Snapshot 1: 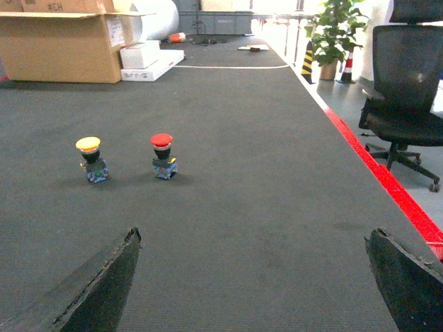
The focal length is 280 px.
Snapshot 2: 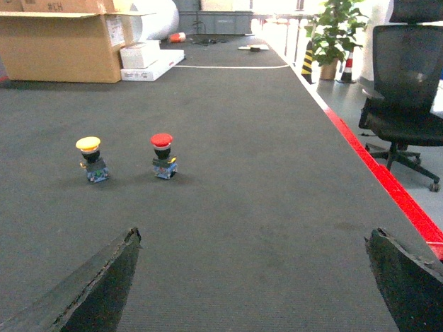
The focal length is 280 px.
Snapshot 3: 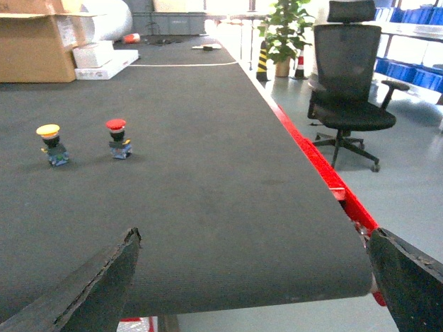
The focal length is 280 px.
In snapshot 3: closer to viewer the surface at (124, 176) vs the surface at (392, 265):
the surface at (392, 265)
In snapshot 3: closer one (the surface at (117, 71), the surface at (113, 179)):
the surface at (113, 179)
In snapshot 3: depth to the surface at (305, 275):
37 centimeters
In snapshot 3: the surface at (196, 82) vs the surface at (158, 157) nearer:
the surface at (158, 157)
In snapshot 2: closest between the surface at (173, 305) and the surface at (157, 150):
the surface at (173, 305)
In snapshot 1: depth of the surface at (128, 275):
9 centimeters
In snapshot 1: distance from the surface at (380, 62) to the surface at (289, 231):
191 centimeters
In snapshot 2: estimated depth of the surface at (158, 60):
132 centimeters
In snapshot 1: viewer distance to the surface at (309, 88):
110 centimeters
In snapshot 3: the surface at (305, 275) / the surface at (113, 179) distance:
38 centimeters
